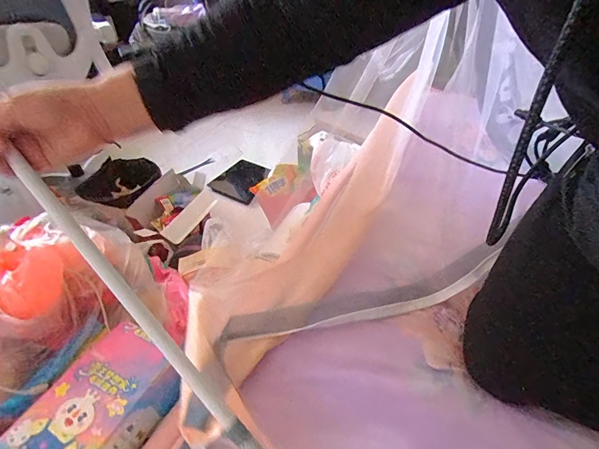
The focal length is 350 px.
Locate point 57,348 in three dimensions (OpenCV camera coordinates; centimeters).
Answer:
(-32.8, 16.8, 47.8)

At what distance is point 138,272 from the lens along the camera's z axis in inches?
24.46

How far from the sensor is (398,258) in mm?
649

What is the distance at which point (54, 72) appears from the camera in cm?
114.9

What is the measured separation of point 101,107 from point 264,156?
59.62 inches

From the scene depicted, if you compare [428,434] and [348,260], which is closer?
[428,434]

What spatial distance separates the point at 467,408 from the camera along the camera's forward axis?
0.476m

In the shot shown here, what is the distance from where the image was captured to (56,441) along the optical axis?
410 mm

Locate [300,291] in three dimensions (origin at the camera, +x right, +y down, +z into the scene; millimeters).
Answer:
(1, 110, 580)

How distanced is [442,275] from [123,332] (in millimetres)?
513

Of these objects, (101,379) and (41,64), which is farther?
(41,64)

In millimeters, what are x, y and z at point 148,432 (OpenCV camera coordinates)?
(-204, 281, 477)

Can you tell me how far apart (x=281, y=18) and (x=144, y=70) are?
14.0 cm

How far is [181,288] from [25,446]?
1.185ft

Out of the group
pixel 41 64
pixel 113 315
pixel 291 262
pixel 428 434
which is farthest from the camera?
pixel 41 64

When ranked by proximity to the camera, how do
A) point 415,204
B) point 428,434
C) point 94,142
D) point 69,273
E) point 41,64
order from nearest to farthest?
point 94,142 → point 428,434 → point 69,273 → point 415,204 → point 41,64

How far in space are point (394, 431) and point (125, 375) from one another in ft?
1.158

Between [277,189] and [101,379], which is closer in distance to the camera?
[101,379]

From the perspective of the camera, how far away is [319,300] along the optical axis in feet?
1.880

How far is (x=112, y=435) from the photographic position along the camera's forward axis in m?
0.420

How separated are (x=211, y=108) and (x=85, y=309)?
0.351m

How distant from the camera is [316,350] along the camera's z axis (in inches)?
20.96

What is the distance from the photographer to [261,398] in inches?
18.64
